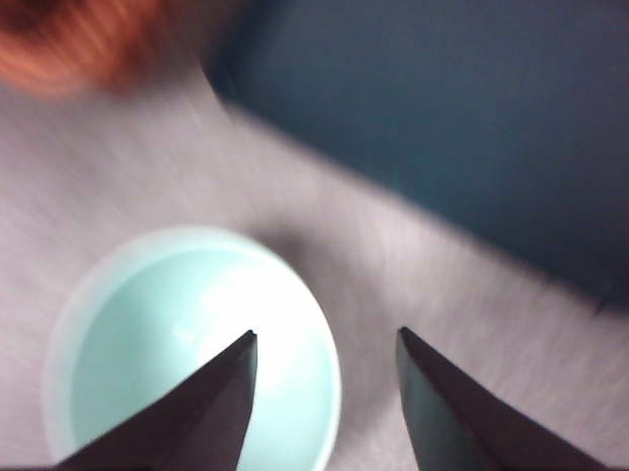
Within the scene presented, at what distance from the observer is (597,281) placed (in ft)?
0.691

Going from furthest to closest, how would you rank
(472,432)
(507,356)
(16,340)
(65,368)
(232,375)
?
(16,340) > (507,356) > (65,368) > (232,375) > (472,432)

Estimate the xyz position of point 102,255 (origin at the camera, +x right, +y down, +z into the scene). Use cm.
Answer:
(-11.9, 1.1, 26.1)

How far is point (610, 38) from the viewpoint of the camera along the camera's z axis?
0.231 metres

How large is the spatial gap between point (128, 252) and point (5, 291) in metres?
0.077

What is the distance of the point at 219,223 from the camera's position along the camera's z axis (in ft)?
0.831

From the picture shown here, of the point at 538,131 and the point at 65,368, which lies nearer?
the point at 65,368

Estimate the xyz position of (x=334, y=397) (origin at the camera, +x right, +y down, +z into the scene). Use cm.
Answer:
(0.8, 6.3, 17.8)

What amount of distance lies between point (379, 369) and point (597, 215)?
0.128 m

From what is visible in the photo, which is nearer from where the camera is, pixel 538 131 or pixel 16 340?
pixel 538 131

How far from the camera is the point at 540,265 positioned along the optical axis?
0.709 feet

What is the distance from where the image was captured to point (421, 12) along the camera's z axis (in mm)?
251

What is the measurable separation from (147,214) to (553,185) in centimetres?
21.5

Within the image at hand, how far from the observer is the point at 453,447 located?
81 millimetres

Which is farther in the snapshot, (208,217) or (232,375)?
(208,217)

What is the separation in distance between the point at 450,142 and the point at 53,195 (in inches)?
8.95

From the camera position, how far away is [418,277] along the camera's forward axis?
22.9cm

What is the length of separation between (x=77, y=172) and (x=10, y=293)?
78 millimetres

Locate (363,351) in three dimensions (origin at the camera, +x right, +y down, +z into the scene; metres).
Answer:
(0.024, 0.058, 0.227)

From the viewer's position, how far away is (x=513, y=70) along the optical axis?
0.237 m

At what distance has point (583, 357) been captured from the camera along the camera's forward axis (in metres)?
0.209

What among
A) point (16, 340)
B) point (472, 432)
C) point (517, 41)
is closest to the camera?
point (472, 432)

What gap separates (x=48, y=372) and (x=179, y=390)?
20.6 cm
